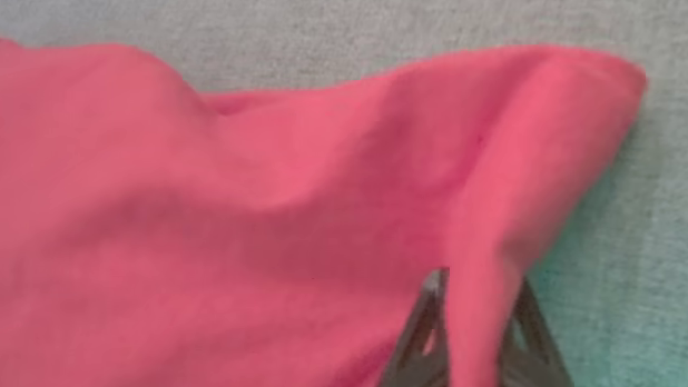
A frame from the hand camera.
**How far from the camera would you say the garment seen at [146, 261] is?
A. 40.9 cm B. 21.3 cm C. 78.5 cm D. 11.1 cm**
D

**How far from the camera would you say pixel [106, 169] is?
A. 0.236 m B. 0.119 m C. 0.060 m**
B

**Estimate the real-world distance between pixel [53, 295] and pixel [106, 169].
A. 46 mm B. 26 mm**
B

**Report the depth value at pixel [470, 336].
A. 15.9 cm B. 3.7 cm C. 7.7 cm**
C

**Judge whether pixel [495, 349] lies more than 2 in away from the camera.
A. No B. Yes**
B

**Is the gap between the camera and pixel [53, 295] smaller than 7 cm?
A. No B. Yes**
A

